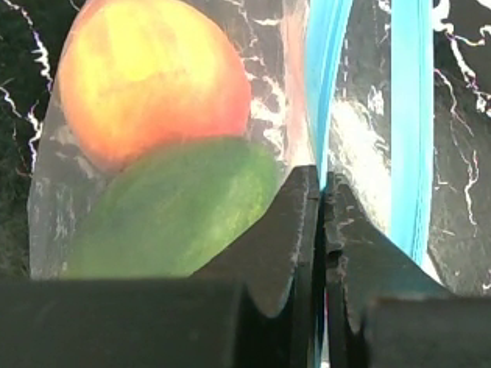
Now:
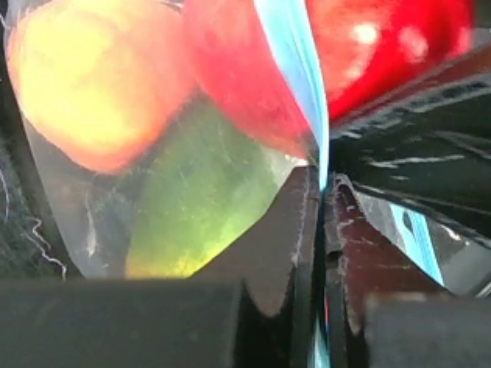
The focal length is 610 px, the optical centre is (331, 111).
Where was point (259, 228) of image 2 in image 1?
on the gripper
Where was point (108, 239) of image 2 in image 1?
hidden
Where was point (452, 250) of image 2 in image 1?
out of view
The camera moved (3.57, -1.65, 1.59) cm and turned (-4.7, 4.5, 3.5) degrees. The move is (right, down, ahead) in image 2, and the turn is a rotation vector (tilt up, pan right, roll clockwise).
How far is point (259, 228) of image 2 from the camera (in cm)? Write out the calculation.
In image 1: it moves with the camera, so can't triangulate
Depth by eye ≈ 10.4 cm
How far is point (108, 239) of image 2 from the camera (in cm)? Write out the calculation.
In image 1: hidden, so can't triangulate
Depth by eye ≈ 26.7 cm
